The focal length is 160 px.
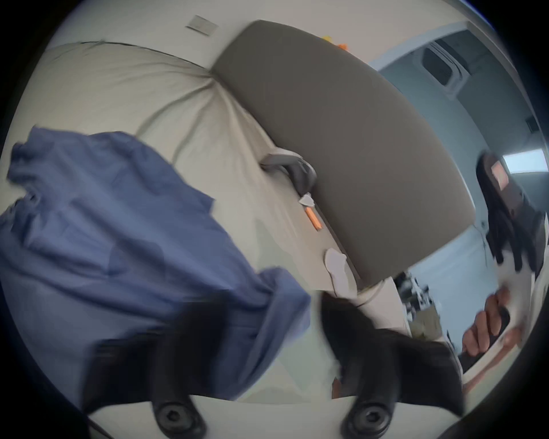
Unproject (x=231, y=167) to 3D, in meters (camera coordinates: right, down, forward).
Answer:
(-0.086, -0.105, 0.307)

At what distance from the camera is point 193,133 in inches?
10.90

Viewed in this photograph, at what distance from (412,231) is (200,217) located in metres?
0.526

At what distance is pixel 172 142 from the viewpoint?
0.226 metres

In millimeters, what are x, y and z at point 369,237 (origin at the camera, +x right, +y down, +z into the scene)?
(293, 53, 449)

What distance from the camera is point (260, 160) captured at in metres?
0.401

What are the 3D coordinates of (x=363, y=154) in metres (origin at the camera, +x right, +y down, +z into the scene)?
(0.260, -0.193, 0.408)

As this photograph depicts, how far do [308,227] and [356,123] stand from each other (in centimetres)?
35.1

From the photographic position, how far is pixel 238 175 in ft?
1.013

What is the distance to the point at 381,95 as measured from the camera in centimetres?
32.4

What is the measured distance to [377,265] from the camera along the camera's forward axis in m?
0.447

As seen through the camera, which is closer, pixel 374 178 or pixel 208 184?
pixel 208 184

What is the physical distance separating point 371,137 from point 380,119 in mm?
70

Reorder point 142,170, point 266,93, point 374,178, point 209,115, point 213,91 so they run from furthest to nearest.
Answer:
point 266,93
point 213,91
point 374,178
point 209,115
point 142,170

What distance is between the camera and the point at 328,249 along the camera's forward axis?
42.0cm

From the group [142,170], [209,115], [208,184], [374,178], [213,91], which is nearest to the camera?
[142,170]

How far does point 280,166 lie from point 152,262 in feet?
1.460

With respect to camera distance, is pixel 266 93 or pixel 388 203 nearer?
pixel 388 203

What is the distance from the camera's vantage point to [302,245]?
1.140ft

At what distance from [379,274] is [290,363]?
0.426 metres

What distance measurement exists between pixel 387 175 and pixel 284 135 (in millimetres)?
372

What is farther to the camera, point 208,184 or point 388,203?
point 388,203

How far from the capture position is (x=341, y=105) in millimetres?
401
